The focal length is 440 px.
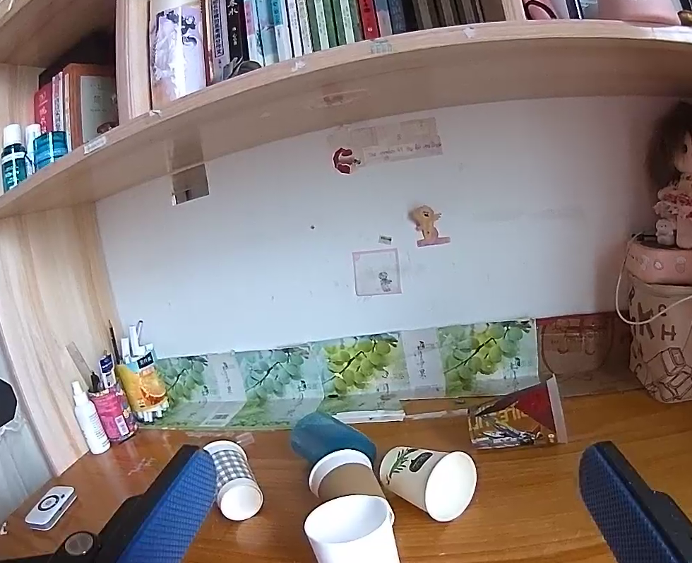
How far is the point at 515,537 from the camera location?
33.2cm

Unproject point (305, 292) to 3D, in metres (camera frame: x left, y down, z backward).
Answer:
(0.067, 0.017, -0.713)

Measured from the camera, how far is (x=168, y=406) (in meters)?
0.78

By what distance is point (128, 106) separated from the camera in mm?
398

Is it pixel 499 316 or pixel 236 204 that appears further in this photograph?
pixel 236 204

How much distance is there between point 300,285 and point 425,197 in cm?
24.5

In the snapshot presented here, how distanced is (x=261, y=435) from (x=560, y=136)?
643mm

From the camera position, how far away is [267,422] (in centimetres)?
68.3

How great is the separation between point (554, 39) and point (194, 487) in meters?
0.39

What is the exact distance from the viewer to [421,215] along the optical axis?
2.079 ft

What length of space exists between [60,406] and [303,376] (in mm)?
457

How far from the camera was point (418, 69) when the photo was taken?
1.257ft

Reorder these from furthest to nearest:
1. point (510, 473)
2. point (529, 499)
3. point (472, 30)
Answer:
point (510, 473), point (529, 499), point (472, 30)

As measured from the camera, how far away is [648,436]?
0.41m

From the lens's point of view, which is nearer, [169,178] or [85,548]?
[85,548]

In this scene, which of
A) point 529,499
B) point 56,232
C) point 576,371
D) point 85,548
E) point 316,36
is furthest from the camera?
point 56,232

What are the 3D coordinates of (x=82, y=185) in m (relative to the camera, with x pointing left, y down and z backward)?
(0.407, -0.154, -0.572)

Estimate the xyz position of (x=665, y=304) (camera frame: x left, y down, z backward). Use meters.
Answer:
(-0.407, 0.021, -0.450)

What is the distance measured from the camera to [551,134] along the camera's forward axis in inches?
22.41

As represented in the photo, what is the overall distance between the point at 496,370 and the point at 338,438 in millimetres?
305

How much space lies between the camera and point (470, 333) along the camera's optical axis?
65.7 centimetres

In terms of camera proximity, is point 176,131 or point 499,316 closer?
point 176,131

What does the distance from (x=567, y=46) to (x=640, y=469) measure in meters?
0.44
